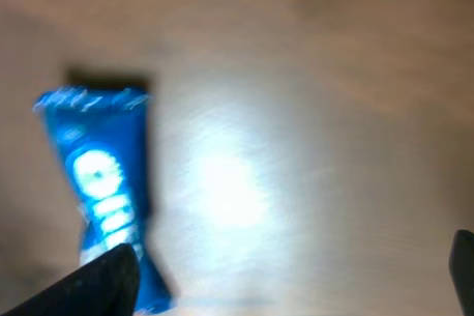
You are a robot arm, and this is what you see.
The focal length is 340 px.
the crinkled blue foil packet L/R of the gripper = Left
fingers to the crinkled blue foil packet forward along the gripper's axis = 12 cm
